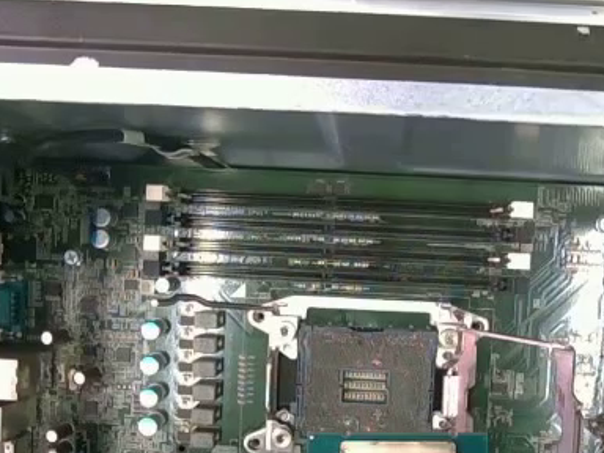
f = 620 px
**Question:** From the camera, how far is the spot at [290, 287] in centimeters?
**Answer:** 27.1

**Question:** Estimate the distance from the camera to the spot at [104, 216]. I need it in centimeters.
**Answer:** 27.3

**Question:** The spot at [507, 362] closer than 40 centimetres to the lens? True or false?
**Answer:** true

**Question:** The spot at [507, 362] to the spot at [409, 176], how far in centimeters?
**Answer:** 9.1

